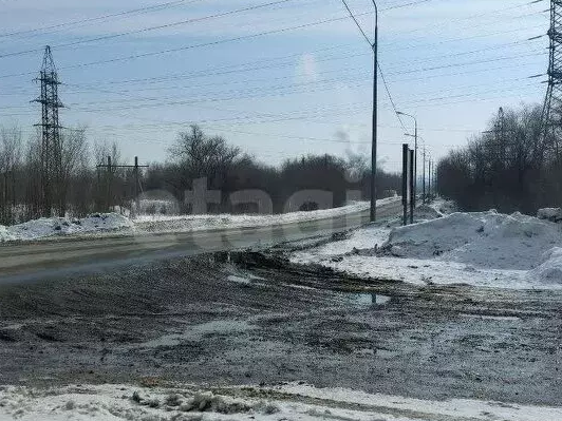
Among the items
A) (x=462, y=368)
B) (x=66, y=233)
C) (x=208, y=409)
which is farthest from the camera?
(x=66, y=233)

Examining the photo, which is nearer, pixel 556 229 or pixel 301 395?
pixel 301 395

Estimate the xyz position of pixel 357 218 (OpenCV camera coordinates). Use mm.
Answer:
(5798, 651, 57182)

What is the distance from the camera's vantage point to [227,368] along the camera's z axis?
25.8 ft

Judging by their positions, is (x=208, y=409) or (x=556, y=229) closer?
(x=208, y=409)

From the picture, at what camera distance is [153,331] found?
33.0 feet

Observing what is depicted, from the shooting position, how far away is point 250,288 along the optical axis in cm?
1507

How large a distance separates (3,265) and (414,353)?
12174mm

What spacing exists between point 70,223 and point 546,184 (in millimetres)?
27039

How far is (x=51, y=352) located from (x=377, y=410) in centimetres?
419

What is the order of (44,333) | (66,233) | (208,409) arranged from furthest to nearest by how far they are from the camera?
(66,233)
(44,333)
(208,409)

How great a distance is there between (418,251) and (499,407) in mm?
15814

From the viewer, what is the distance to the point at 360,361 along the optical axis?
8.35 m

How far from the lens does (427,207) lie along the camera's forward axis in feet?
194

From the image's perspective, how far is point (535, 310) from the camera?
1240cm

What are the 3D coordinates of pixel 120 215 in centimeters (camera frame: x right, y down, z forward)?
(-884, 29, 4096)

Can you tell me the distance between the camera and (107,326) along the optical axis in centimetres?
1035

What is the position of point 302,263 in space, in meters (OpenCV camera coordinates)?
(0.58, 1.42, 20.12)

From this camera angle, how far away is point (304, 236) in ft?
108

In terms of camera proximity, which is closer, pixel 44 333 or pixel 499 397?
pixel 499 397

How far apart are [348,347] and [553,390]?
2633mm

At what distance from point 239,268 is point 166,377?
1160 cm

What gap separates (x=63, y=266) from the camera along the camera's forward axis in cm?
1771
